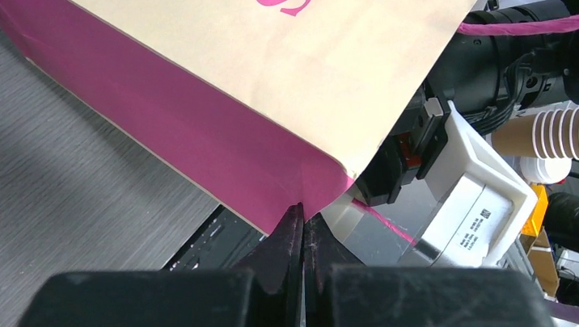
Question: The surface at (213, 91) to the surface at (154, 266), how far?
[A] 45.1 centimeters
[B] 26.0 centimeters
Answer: [B] 26.0 centimeters

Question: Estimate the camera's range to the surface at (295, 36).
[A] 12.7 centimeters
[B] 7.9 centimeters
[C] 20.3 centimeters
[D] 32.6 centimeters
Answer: [A] 12.7 centimeters

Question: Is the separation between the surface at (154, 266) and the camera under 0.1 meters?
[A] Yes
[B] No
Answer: [B] No

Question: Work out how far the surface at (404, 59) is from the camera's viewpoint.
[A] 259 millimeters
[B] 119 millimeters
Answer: [B] 119 millimeters

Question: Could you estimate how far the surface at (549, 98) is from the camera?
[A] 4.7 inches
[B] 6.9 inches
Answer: [B] 6.9 inches

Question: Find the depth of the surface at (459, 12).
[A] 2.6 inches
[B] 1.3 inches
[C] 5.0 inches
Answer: [C] 5.0 inches

